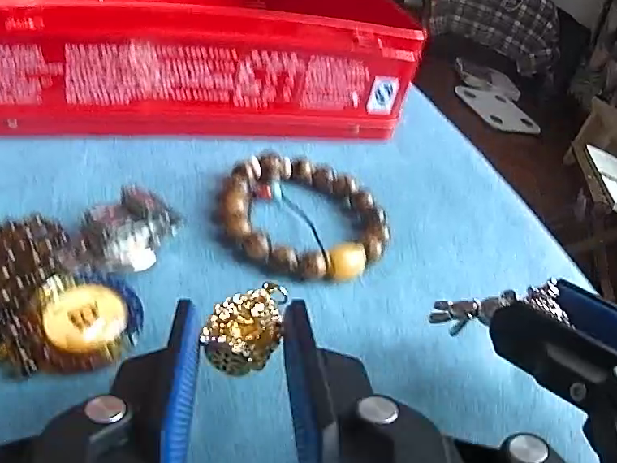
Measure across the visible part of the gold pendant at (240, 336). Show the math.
Real span ≈ 2.7 cm
Edges: (222, 373), (268, 281)
Span in pixels = √((268 − 222)² + (373 − 281)²) = 103 px
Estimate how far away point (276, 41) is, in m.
0.225
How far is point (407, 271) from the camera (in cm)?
19.8
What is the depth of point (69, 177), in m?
0.210
